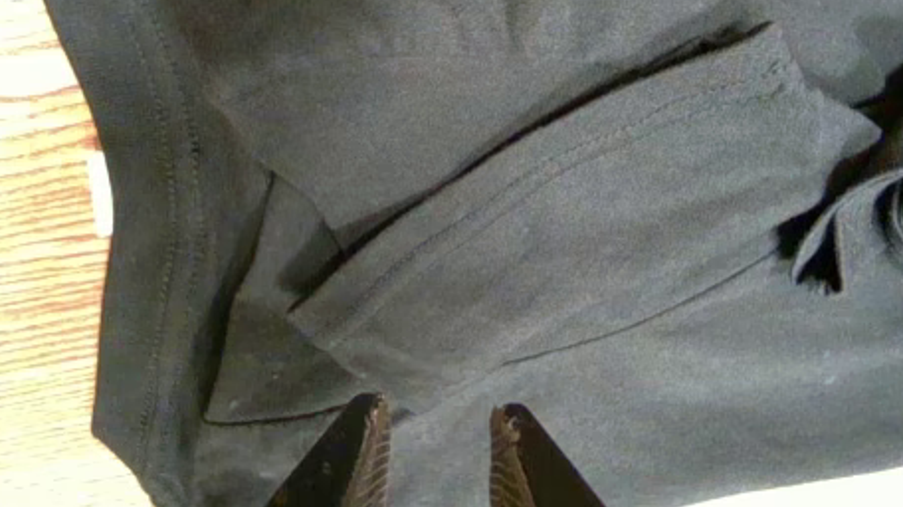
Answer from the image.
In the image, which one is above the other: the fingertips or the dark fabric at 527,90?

The dark fabric at 527,90

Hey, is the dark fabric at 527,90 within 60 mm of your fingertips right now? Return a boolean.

False

